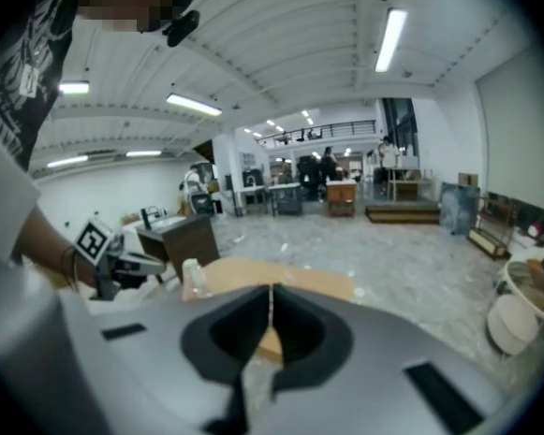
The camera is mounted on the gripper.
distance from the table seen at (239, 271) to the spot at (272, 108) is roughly 3.73 m
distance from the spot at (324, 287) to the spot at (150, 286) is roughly 2.02 m
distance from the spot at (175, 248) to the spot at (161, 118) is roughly 3.23 m
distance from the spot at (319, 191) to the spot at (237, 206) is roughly 2.74 m
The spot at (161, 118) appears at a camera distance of 2.23 m.
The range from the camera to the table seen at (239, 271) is 0.87 m.
